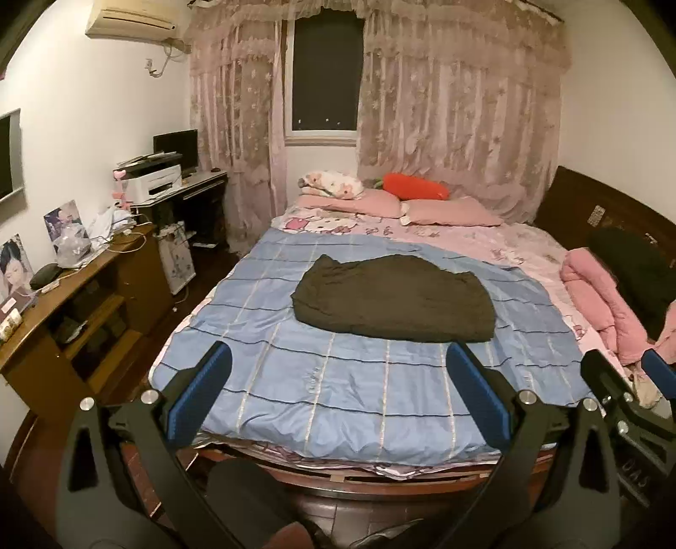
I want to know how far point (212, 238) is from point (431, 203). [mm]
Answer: 1722 mm.
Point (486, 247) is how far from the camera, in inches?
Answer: 48.9 in.
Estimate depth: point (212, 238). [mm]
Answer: 1993 mm.
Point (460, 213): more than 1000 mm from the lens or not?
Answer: Yes.
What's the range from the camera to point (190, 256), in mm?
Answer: 1663 mm.
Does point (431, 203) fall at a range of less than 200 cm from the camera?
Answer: Yes.
